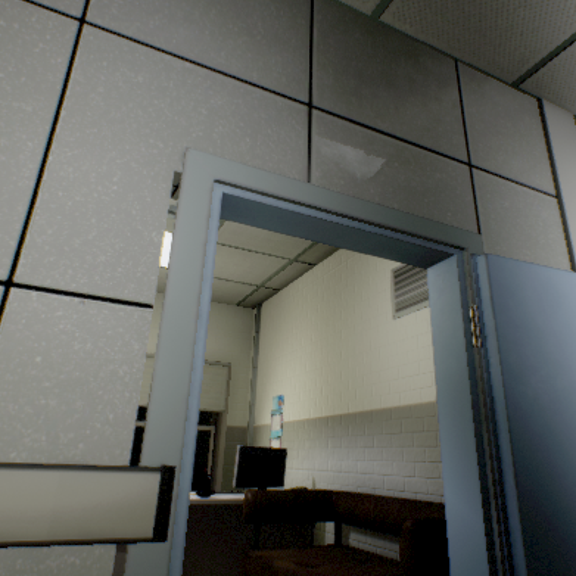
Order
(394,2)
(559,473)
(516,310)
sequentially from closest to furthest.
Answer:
(559,473), (516,310), (394,2)

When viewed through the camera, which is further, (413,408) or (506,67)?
(413,408)

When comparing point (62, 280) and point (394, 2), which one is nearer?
point (62, 280)

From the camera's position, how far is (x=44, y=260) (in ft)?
4.52

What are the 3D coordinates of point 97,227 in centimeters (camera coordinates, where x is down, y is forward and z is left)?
(-19, 147, 59)

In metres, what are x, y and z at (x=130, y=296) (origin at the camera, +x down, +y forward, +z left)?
(0.02, 1.45, 0.48)

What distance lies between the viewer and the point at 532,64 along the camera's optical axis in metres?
2.58

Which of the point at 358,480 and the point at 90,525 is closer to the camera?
the point at 90,525

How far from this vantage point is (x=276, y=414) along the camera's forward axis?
5.70 meters

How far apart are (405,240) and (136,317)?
115 cm

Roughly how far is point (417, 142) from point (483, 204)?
459mm

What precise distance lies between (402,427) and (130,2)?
3.18 metres

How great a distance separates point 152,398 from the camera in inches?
53.7

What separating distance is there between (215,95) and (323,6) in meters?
0.89

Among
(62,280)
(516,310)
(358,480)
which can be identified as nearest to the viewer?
(62,280)

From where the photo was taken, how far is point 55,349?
1324 millimetres

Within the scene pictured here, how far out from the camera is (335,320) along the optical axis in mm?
4830

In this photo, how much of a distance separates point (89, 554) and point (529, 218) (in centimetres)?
239

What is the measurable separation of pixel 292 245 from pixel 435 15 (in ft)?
9.46

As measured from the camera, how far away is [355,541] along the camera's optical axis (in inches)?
153

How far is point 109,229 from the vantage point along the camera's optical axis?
4.87 ft

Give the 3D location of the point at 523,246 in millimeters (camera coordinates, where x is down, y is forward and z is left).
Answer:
(-213, 2355, -1193)

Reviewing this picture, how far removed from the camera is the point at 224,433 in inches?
253
